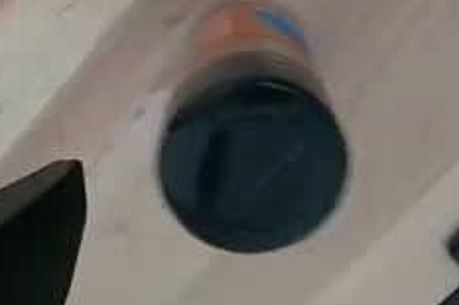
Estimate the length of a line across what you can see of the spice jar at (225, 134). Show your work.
True size ≈ 4.2 cm
Opposite edges: (155, 162), (326, 95)
Size in the image = √((326 - 155)² + (162 - 95)²) = 184 px
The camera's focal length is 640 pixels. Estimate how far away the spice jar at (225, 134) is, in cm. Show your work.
Distance = focal length × true size / size in the image = 640 × 4.2 / 184 = 14.6 cm
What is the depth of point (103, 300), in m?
0.279
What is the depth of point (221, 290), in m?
0.278
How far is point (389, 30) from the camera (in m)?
0.245
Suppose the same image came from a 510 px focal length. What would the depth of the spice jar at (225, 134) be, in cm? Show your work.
Distance = focal length × true size / size in the image = 510 × 4.2 / 184 = 11.6 cm
